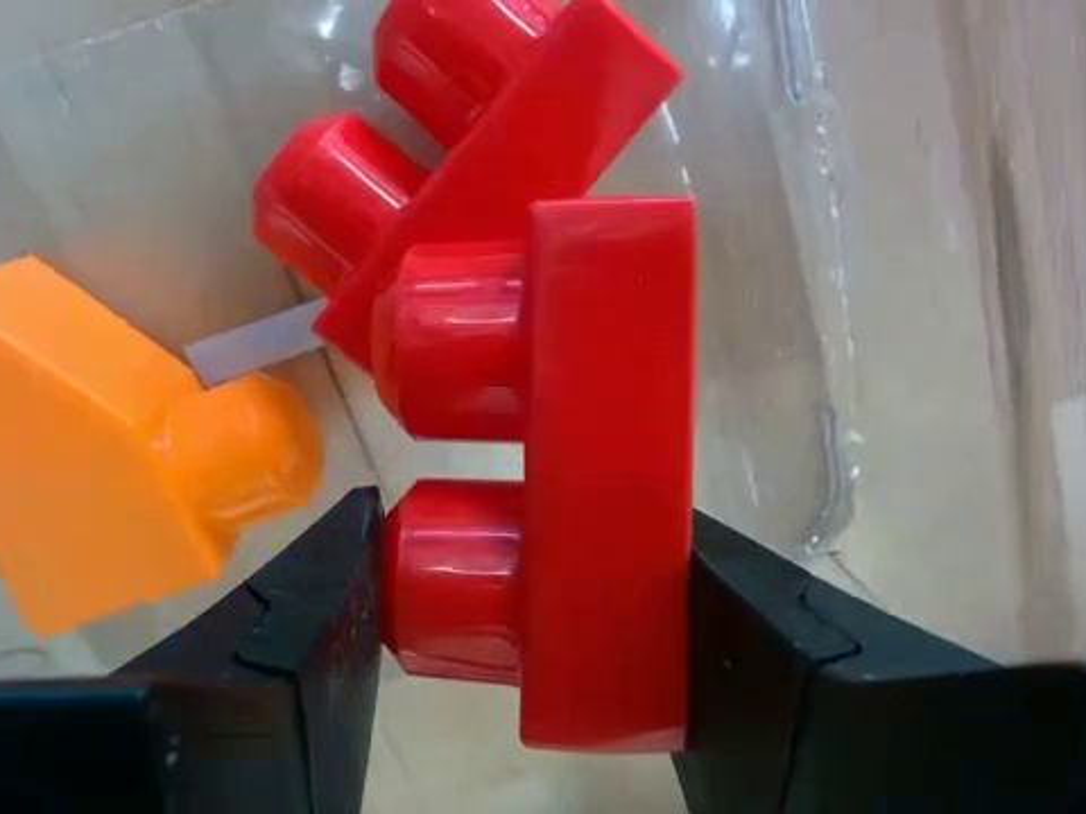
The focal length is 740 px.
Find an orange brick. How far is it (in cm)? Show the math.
Pixel: (71, 455)
Edges: (1, 266), (211, 580)
Span in the image = √((211 - 1)² + (580 - 266)²) = 378 px
True span ≈ 6.6 cm
Depth = focal length × true span / span in the image = 740 × 6.6 / 378 = 12.9 cm
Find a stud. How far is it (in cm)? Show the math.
Pixel: (449, 586)
Edges: (449, 676), (452, 479)
Span in the image = √((452 - 449)² + (676 - 479)²) = 197 px
True span ≈ 2.5 cm
Depth = focal length × true span / span in the image = 740 × 2.5 / 197 = 9.4 cm
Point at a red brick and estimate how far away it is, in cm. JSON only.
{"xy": [600, 455], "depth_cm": 8.2}
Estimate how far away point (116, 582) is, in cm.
12.8
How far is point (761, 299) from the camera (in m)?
0.146
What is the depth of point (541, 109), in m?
0.101
